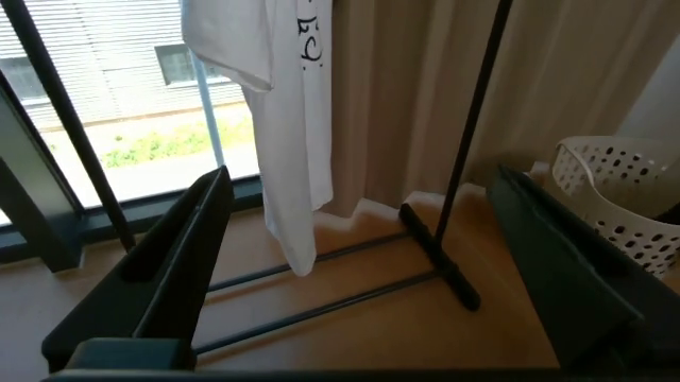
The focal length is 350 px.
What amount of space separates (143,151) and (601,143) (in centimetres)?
137.4

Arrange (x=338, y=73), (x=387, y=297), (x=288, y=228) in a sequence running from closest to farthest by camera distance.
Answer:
(x=288, y=228), (x=338, y=73), (x=387, y=297)

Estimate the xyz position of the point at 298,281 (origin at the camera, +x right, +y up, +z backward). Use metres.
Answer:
(-0.113, -0.261, -1.010)

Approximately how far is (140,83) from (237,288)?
62.1 centimetres

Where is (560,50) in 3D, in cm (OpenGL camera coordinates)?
(65.6, 41.7, -101.4)

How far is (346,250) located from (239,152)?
1.693ft

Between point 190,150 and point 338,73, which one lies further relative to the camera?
point 190,150

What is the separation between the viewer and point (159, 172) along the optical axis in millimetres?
1132

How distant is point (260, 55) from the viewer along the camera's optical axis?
313 mm

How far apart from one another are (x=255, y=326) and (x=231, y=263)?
0.23m

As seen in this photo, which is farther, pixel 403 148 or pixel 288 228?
pixel 403 148

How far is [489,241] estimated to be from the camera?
112.9 centimetres

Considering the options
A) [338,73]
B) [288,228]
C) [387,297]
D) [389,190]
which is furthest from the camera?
[389,190]

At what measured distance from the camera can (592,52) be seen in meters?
1.07

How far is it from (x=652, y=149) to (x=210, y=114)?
1.30 m

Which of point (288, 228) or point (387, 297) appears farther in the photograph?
point (387, 297)

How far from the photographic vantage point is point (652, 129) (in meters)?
1.28

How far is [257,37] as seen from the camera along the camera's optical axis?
30.7 cm

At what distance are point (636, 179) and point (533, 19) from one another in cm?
57.1

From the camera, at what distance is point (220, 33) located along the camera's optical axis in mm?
282

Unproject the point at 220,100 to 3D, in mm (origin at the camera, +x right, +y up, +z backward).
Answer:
(-358, 282, -1069)

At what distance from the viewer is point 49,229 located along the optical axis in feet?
2.96

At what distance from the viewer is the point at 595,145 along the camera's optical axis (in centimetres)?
102.4
